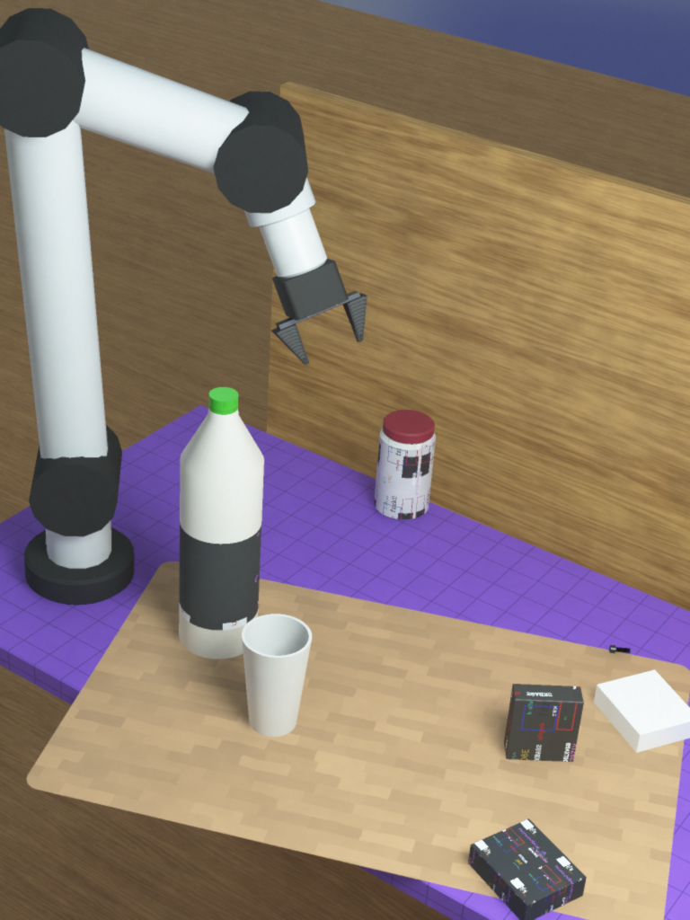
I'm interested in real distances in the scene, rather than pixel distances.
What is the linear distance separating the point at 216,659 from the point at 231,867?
0.943m

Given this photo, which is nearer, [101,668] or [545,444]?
[101,668]

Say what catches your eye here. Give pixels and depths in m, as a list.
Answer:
- jar (404,464): 1.959 m
- cup (275,671): 1.593 m

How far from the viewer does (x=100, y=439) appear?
1755 millimetres

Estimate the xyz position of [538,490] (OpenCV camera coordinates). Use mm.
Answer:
(264, 41, 2164)

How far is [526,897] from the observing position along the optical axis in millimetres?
1447

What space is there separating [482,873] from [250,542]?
0.426m

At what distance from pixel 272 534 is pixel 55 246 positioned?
513mm

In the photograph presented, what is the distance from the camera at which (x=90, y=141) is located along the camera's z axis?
5.306 meters

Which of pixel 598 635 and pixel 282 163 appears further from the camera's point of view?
pixel 598 635

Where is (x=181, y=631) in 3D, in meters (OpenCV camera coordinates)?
(-0.181, 0.190, 1.762)

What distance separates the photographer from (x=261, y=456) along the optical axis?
1668mm

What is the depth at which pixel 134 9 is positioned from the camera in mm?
6625

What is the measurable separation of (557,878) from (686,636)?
0.458m

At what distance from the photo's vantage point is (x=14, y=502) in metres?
3.445

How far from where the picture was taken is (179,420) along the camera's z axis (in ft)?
7.173

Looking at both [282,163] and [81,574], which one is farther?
[81,574]

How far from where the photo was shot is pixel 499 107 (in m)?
5.850
